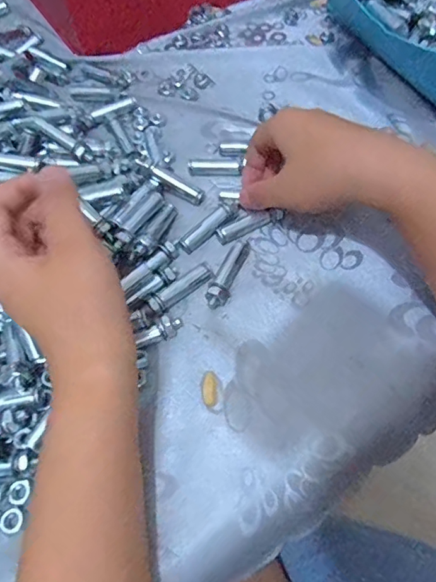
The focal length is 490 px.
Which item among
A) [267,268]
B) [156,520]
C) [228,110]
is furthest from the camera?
[228,110]

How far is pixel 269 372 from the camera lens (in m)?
0.30

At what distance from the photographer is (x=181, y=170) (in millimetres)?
389

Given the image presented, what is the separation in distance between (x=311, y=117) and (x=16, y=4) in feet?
1.39

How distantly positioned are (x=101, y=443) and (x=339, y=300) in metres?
0.18

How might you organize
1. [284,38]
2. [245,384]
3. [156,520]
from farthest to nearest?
[284,38], [245,384], [156,520]

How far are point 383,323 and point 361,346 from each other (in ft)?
0.08

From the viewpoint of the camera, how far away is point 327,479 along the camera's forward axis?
27.4 cm

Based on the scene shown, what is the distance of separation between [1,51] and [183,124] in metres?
0.20

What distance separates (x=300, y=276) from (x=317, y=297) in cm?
2.0

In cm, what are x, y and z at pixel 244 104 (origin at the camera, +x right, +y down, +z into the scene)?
(2.4, -16.5, 43.0)

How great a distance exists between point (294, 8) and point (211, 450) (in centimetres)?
44.8

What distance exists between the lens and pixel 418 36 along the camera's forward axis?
0.35 m

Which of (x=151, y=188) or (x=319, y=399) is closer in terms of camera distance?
(x=319, y=399)

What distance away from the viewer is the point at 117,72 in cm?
46.2

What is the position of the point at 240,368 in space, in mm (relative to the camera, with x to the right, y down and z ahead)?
(14, 48, 307)

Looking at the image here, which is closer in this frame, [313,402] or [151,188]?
[313,402]

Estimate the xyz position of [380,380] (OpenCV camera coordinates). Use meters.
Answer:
(0.098, 0.054, 0.296)

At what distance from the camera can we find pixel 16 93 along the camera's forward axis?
1.382 ft

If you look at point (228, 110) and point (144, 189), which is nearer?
point (144, 189)

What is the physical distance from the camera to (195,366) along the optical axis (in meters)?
0.31

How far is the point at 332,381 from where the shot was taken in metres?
0.29

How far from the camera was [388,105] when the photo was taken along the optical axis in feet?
1.36
